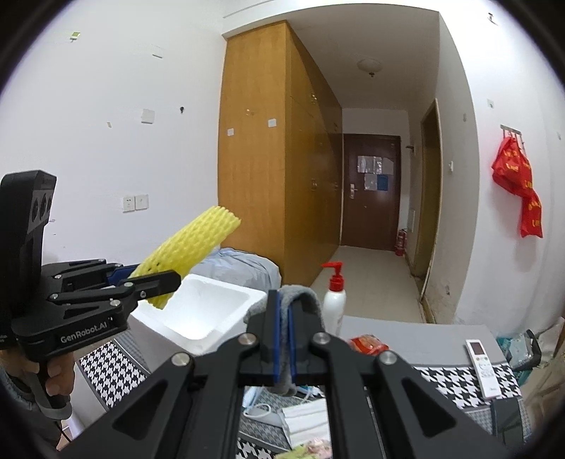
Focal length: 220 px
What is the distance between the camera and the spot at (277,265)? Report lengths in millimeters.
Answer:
1604 millimeters
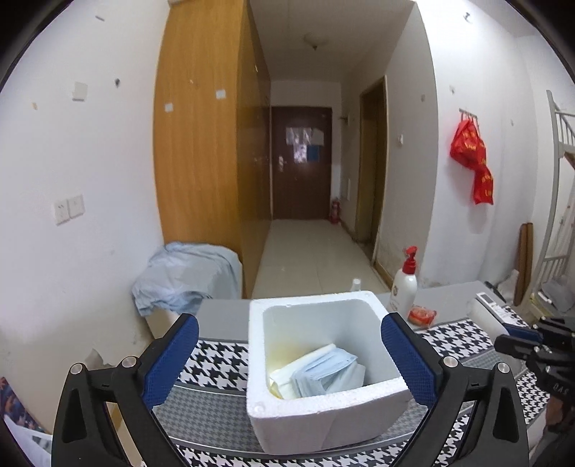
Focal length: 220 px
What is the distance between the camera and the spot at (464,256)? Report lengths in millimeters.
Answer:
1357 millimeters
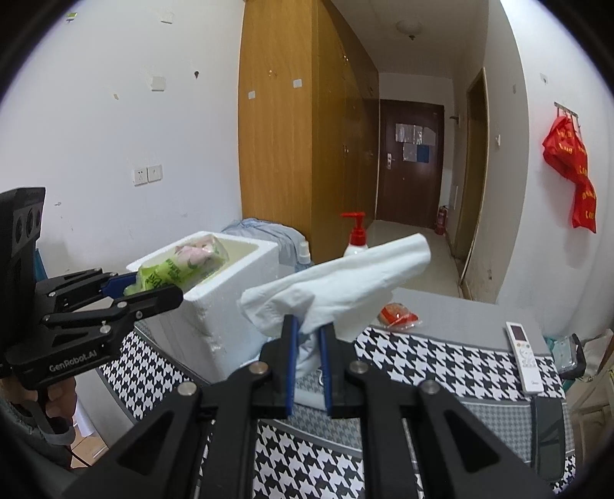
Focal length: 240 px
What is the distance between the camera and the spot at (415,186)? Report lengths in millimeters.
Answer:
3311 millimeters
